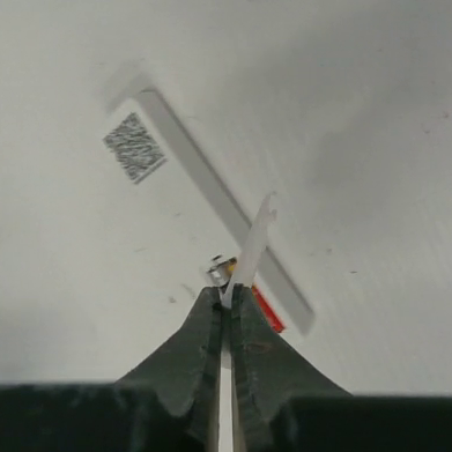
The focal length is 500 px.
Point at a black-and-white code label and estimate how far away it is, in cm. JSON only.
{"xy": [130, 141], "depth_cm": 25.1}
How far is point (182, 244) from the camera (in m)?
0.286
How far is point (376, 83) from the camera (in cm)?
21.1
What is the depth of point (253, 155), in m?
0.247
